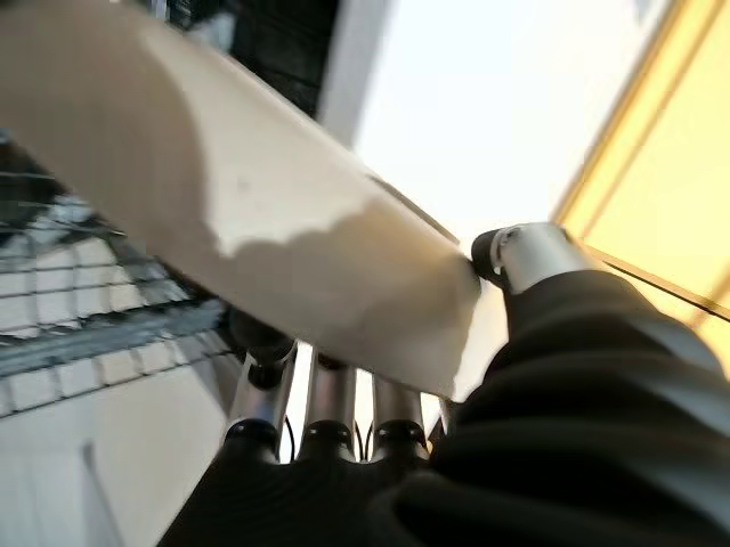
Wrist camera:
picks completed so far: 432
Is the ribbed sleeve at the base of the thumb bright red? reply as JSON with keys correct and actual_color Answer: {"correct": false, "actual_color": "black"}
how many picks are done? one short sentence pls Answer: 432 picks are done so far.
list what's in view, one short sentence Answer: A black and silver robot hand, a long pale flat object, a wire mesh rack or basket, and a bright white and yellow background.
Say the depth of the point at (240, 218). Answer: About 7.5 centimeters.
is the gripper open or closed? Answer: Partly closed, around a pale object
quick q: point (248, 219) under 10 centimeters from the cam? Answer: Yes.
